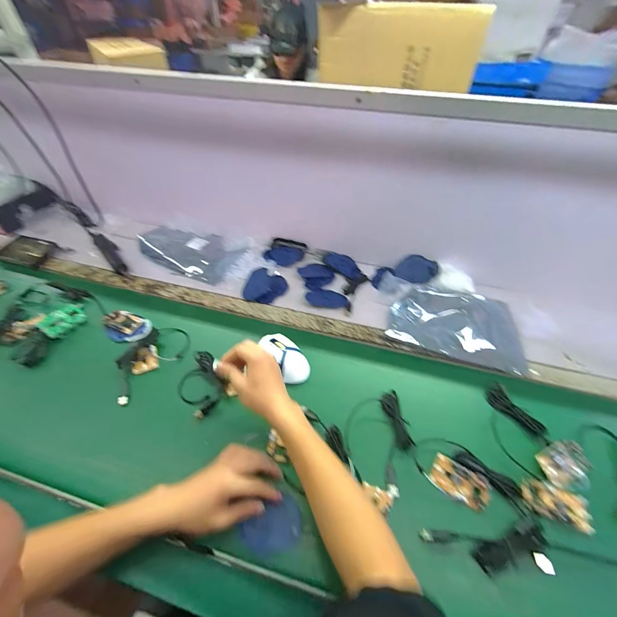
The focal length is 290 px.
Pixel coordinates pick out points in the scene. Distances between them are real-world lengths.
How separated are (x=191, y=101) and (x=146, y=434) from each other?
0.75 metres

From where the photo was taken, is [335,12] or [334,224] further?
[335,12]

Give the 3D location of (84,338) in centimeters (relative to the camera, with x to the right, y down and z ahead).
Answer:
(-51.9, 6.9, 67.7)

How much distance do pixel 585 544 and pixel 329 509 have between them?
37.8 centimetres

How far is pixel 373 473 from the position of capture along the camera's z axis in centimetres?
44.9

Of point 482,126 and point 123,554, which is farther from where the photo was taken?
point 482,126

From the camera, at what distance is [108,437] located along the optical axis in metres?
0.60

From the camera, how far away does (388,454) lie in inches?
18.63

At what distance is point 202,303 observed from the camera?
0.73 meters

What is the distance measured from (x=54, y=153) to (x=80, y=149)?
0.269 ft

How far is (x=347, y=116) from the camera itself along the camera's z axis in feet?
2.00

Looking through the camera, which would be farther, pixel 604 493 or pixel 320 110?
pixel 320 110

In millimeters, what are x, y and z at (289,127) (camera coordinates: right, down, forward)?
(-42, -409, 654)

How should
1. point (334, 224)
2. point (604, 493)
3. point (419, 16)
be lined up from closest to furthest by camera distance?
point (604, 493) < point (334, 224) < point (419, 16)

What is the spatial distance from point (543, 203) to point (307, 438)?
0.74 metres

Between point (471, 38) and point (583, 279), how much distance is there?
3.011 feet

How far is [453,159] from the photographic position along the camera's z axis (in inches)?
24.50

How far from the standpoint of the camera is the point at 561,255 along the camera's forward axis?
2.454 ft

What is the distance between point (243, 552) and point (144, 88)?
3.151 ft

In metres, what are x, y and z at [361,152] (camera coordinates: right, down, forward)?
(0.122, -0.355, 0.656)

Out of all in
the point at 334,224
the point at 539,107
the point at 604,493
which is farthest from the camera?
the point at 334,224

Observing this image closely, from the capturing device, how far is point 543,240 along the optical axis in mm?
734

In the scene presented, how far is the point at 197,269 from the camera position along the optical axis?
2.630 feet
